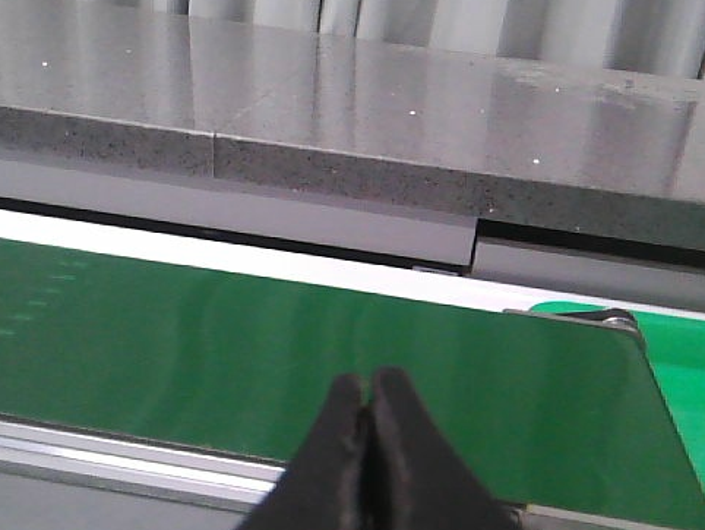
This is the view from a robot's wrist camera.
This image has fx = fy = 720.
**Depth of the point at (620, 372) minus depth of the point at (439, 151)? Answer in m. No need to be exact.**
-0.24 m.

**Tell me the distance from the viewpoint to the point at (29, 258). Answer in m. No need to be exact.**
0.42 m.

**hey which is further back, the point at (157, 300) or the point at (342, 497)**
The point at (157, 300).

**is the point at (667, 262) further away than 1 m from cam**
No.

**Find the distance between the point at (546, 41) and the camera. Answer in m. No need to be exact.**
1.14 m.

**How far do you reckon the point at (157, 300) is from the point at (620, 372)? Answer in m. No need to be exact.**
0.24 m.

